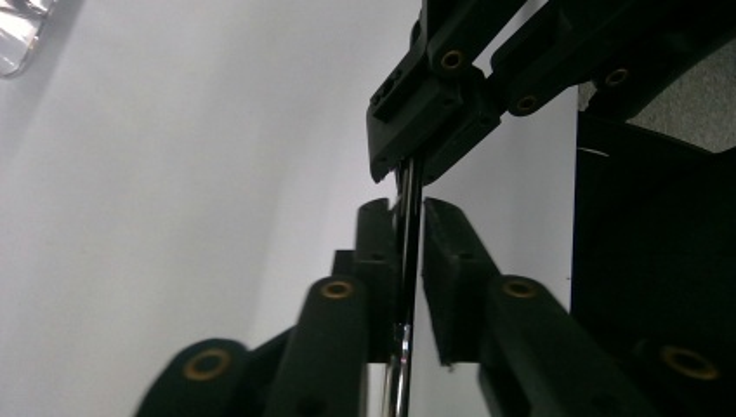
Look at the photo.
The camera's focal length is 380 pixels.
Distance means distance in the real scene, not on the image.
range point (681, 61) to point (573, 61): 2.7cm
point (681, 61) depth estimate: 9.4cm
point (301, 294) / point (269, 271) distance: 2.1cm
